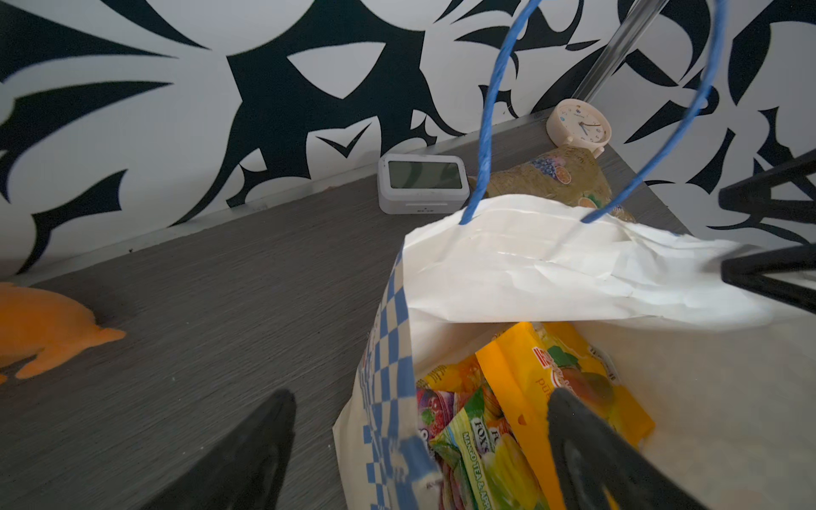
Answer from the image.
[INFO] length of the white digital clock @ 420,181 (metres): 0.14
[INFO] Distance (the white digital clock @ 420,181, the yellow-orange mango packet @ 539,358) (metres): 0.27
